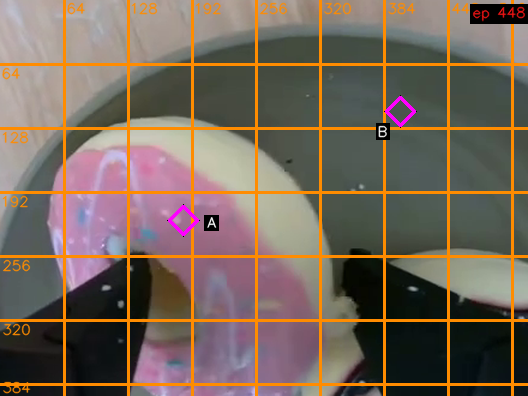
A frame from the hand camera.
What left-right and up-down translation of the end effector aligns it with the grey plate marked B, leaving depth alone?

0.044 metres to the right, then 0.039 metres up

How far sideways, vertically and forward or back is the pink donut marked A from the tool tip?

0.017 metres to the left, then 0.018 metres up, then 0.010 metres back

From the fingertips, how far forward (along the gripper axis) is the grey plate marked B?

0.017 metres

